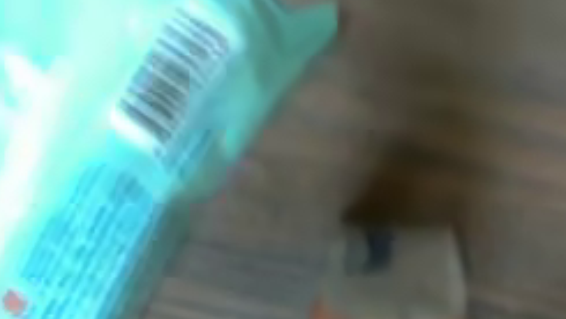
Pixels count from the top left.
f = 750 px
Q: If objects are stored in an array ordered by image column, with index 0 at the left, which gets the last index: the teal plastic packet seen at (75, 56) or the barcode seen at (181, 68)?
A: the barcode
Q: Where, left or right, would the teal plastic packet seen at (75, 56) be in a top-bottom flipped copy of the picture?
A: left
